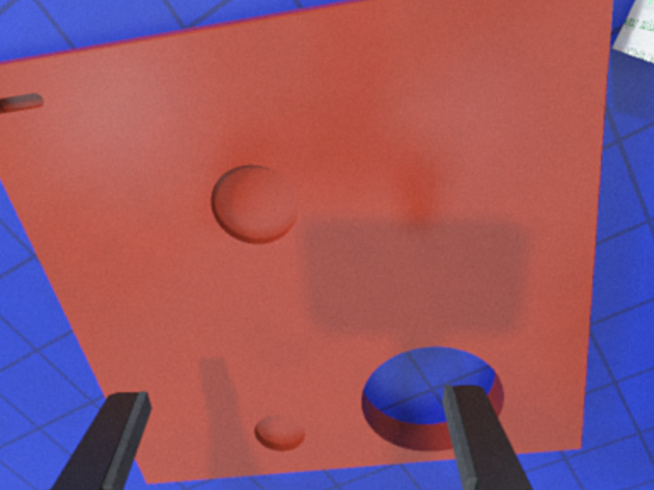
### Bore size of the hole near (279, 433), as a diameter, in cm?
2.0 cm

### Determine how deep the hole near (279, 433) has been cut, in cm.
0.3 cm

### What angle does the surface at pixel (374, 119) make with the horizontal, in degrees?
0°

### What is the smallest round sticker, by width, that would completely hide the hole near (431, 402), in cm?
5.2 cm

